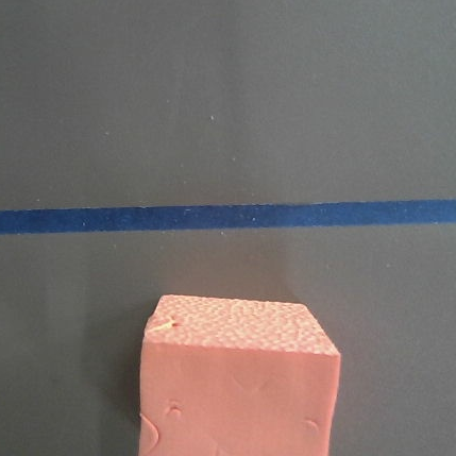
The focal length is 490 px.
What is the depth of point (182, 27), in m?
0.204
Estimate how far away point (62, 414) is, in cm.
20.8
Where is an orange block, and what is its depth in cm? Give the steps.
Position in the image: (241, 373)
Opposite edges: (140, 375), (338, 378)
Span in the image = √((338 − 140)² + (378 − 375)²) = 198 px
Real span ≈ 6.0 cm
Depth = focal length × real span ÷ span in the image = 490 × 6.0 ÷ 198 = 14.8 cm
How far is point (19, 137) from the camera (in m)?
0.205
